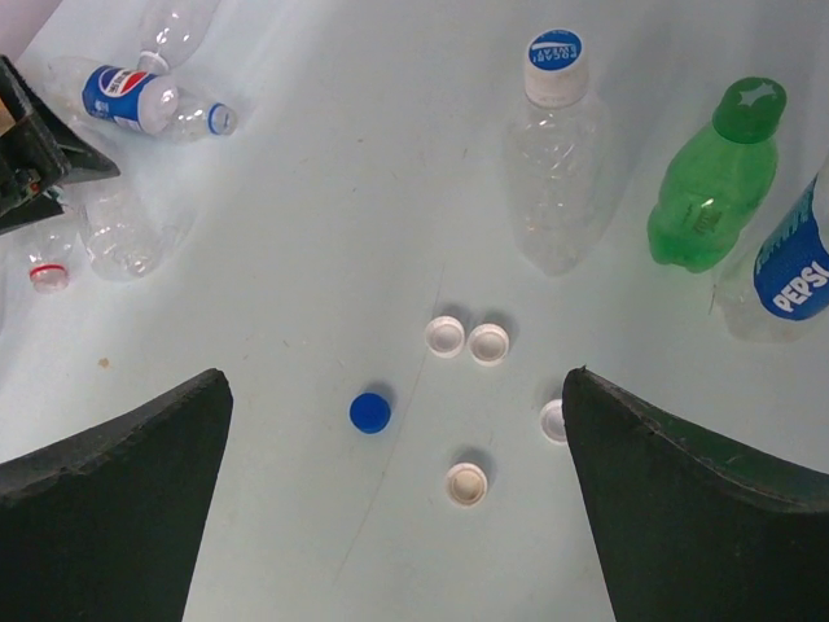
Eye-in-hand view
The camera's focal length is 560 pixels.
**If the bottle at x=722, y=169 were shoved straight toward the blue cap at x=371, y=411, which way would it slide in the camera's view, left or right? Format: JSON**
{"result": "left"}

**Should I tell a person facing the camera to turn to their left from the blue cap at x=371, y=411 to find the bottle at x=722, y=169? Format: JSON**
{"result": "yes"}

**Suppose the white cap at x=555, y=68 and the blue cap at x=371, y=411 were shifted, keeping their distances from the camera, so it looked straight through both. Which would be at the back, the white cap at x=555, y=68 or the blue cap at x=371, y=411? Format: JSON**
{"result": "the blue cap"}

